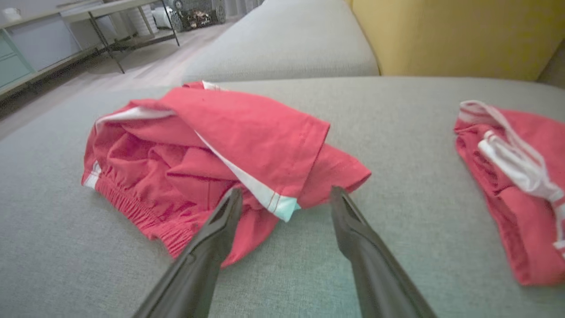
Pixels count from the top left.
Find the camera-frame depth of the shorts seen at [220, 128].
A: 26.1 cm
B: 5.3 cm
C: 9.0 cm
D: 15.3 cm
D: 15.3 cm

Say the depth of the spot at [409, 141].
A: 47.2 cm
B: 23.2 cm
B: 23.2 cm

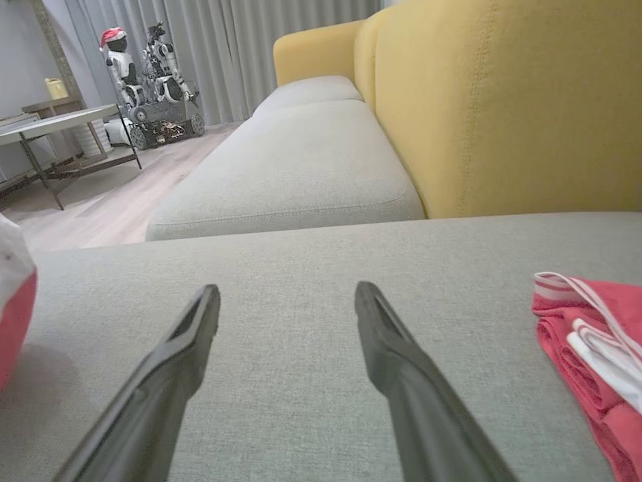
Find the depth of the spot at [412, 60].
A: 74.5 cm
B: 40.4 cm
A: 74.5 cm

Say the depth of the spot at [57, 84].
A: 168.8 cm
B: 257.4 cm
B: 257.4 cm

